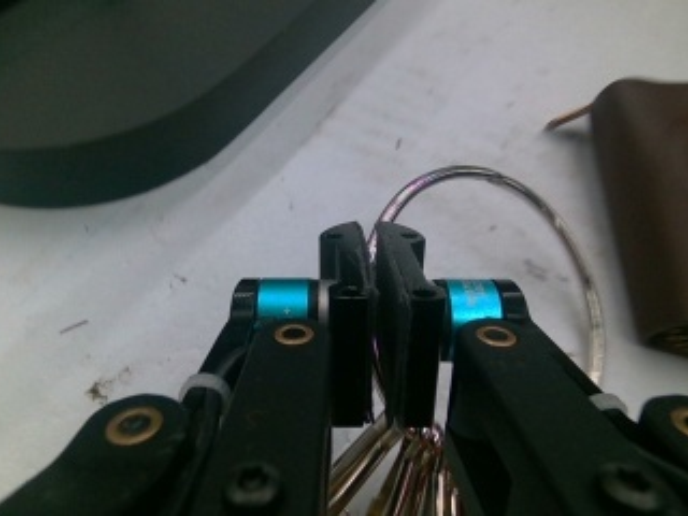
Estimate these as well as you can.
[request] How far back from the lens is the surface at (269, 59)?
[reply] 17.5 centimetres
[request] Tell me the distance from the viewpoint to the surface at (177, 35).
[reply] 20.8 centimetres
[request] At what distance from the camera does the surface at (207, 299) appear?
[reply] 14.8 centimetres
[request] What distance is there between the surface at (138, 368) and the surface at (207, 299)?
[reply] 2.9 centimetres
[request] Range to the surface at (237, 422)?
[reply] 5.4 centimetres
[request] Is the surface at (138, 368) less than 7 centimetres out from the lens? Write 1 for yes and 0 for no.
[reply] 0
